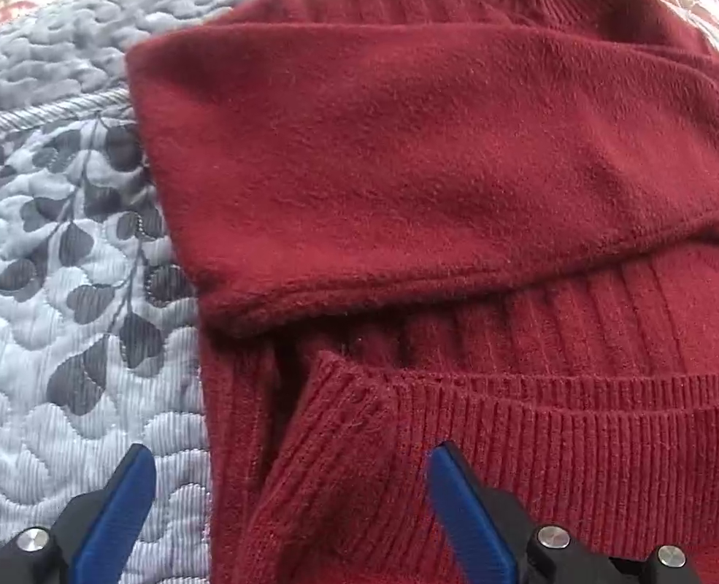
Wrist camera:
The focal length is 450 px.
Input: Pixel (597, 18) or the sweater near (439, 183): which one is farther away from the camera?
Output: Pixel (597, 18).
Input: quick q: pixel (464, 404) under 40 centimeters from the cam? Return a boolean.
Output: True
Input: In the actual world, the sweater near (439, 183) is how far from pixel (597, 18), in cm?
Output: 19.7 centimeters.
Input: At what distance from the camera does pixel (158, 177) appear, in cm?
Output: 17.8 centimeters.
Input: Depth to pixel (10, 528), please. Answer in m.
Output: 0.110 meters.
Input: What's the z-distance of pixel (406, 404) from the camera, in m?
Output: 0.153 meters.
